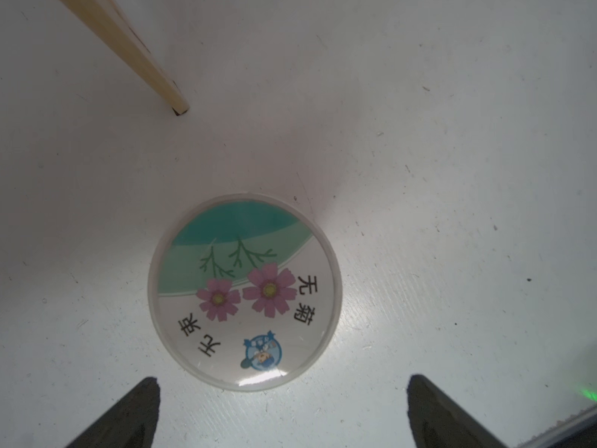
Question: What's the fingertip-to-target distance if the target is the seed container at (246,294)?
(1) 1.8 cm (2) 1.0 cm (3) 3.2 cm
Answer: 3

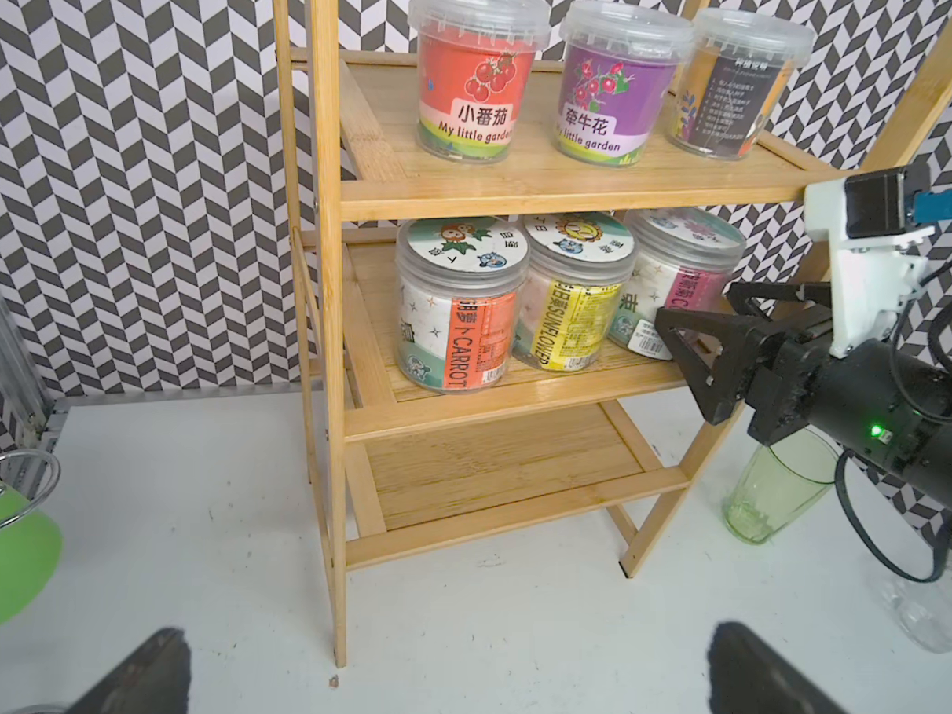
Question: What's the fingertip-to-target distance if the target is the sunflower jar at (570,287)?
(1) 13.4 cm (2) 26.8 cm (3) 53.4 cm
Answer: 2

